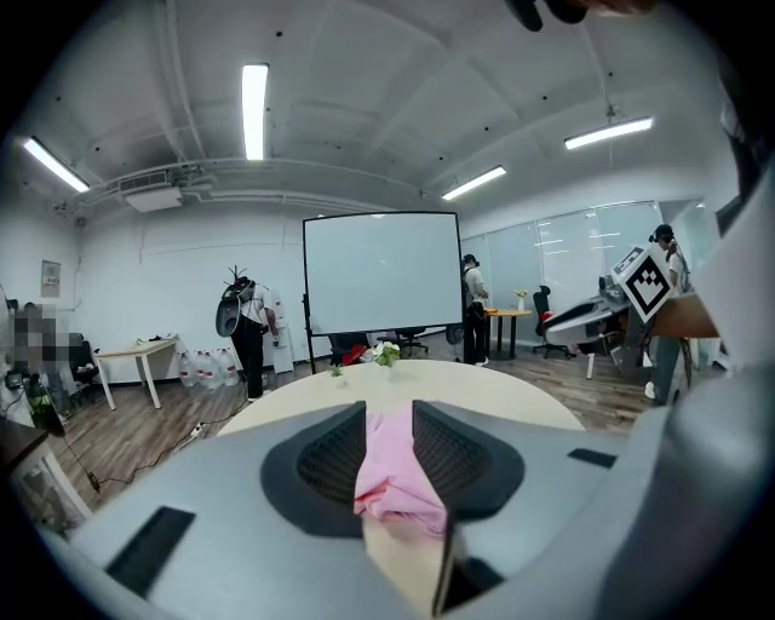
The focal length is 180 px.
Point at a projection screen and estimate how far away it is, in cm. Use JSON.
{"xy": [380, 277], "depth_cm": 131.3}
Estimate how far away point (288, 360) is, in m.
2.641
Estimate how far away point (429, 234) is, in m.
1.307
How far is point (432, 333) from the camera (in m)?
4.649
